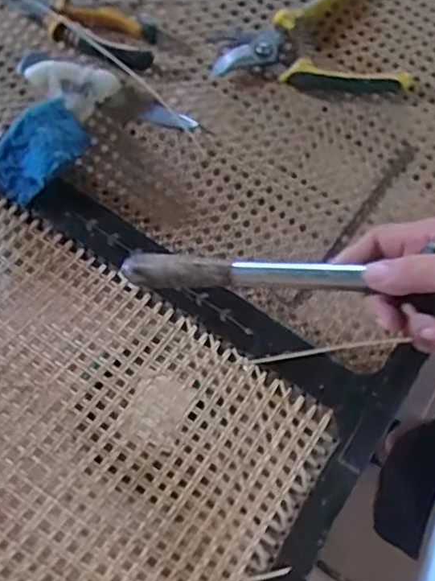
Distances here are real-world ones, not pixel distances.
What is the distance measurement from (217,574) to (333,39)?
1.627 ft

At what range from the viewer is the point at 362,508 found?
3.944ft

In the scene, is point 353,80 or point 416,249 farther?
point 353,80

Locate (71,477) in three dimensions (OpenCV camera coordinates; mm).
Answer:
(-107, 137, 453)

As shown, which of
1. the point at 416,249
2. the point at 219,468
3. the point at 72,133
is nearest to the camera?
the point at 416,249

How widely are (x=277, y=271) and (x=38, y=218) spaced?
0.26 metres

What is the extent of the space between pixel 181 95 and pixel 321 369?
0.955 ft

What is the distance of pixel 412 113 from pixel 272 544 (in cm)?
40.6

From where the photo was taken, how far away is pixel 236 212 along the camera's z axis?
0.57 metres

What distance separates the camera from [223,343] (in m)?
0.55

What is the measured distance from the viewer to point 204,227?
0.57 m

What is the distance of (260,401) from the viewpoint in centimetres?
52.7

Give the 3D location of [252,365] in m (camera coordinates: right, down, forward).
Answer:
(0.030, 0.066, 0.538)

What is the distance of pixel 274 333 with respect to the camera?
0.55 meters

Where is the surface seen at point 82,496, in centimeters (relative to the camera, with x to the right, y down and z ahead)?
(-9.8, 14.9, 44.8)

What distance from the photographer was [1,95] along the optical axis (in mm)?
612

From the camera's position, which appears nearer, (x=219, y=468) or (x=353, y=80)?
(x=219, y=468)

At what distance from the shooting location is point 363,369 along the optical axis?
534 millimetres

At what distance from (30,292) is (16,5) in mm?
300

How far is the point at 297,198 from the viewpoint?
0.57m

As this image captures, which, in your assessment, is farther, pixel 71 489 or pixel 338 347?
pixel 338 347

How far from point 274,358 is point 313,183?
16.8 cm

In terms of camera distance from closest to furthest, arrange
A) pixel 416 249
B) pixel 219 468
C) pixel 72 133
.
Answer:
1. pixel 416 249
2. pixel 219 468
3. pixel 72 133
